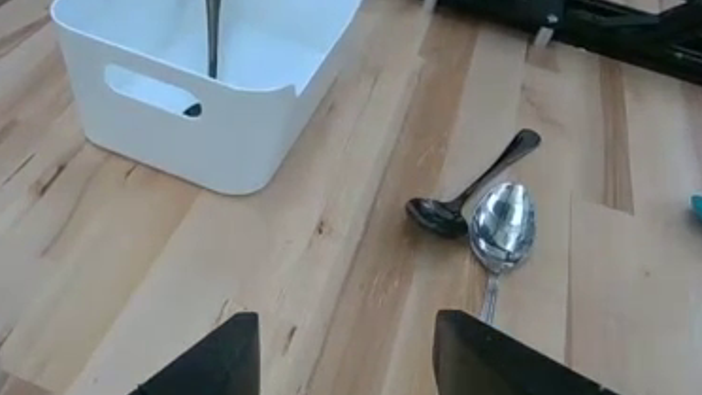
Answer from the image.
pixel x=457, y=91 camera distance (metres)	0.496
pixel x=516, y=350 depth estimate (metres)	0.089
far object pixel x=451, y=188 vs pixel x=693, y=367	pixel x=451, y=188
